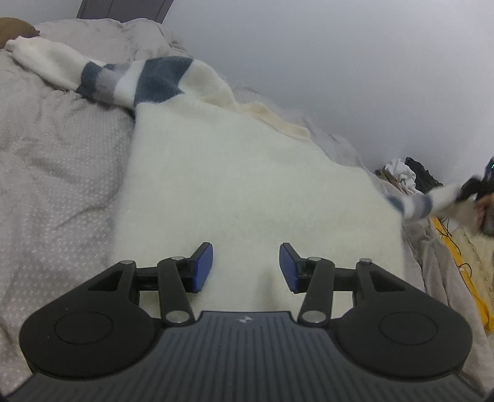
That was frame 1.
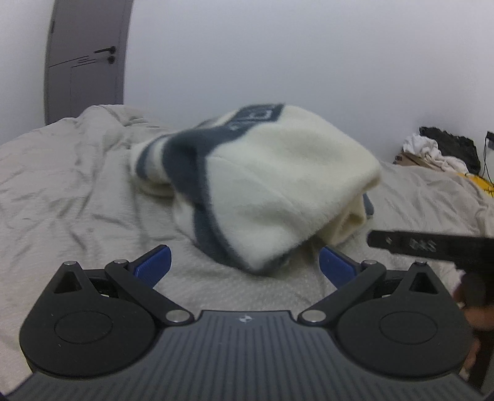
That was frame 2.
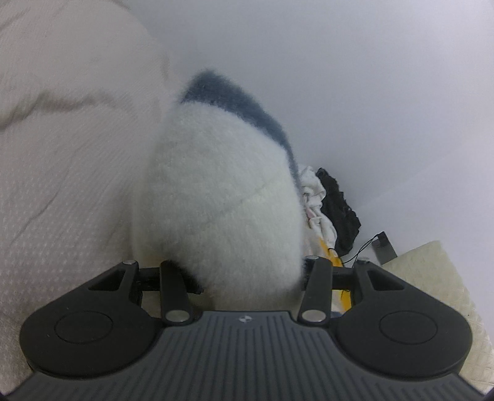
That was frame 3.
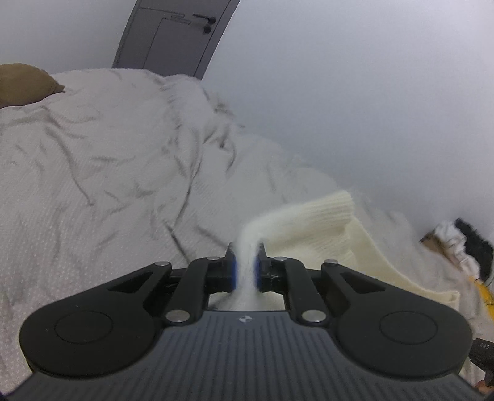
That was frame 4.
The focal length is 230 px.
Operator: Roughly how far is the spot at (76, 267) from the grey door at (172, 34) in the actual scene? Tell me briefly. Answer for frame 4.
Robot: Looks like 170.5 centimeters.
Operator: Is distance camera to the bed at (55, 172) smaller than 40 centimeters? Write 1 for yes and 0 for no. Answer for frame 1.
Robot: 1
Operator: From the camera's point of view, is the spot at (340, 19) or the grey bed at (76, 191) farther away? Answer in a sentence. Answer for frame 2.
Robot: The spot at (340, 19) is more distant.
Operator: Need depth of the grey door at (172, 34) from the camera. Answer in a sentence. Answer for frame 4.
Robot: The grey door at (172, 34) sits about 130.5 centimeters away.
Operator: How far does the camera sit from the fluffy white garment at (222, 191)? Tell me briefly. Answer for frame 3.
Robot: Roughly 8.9 centimeters from the viewpoint.
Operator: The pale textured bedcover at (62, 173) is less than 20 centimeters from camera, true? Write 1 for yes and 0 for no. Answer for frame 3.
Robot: 1
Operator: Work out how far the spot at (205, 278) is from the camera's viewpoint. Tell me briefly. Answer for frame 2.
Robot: Roughly 22.8 centimeters.
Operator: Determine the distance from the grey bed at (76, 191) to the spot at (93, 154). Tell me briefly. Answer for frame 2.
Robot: Approximately 15.1 centimeters.
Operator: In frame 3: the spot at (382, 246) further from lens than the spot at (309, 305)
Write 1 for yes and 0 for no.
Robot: 1
